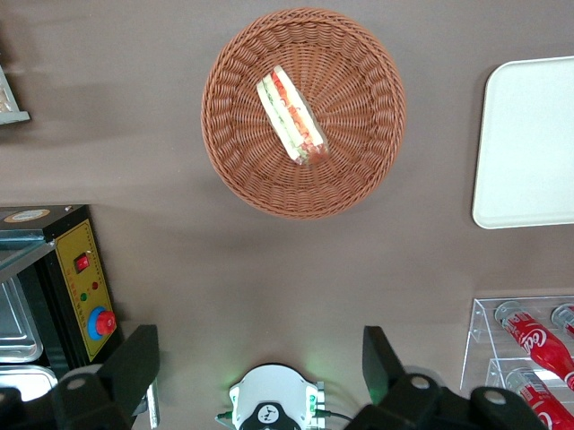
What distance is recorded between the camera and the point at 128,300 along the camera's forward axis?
26.69 inches

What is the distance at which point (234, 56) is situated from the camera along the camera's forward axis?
476 mm

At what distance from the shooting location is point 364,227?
2.001ft

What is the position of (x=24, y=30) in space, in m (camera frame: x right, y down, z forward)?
(-0.391, -0.279, 0.513)

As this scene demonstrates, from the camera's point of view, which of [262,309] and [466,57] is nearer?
[466,57]

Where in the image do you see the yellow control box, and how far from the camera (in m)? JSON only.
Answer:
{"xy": [79, 288], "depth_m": 0.571}

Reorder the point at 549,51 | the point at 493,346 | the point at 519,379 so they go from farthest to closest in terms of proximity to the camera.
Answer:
the point at 493,346
the point at 519,379
the point at 549,51

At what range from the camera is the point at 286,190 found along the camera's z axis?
57.4 cm

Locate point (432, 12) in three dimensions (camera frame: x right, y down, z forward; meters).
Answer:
(0.204, -0.294, 0.491)

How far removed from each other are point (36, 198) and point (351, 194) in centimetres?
54.4

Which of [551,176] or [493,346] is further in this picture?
[493,346]

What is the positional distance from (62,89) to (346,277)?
1.860 feet

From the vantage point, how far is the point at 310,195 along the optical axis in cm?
56.8

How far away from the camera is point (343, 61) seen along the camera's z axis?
50.6 cm

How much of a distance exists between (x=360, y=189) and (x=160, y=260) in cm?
38.4

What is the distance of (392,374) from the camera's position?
112 mm

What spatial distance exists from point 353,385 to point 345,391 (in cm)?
2.4

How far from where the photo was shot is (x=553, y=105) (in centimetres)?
52.8
